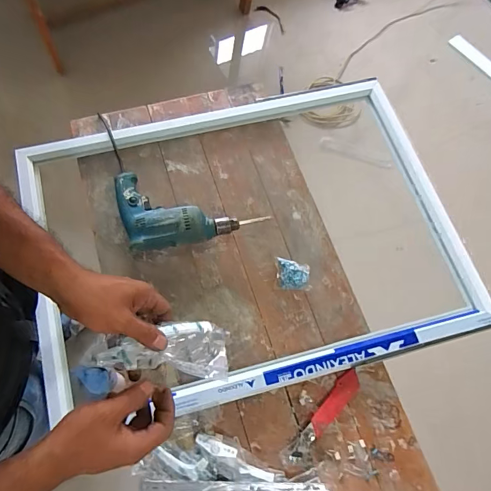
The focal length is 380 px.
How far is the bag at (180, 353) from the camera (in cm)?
44.2
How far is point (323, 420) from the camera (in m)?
0.66
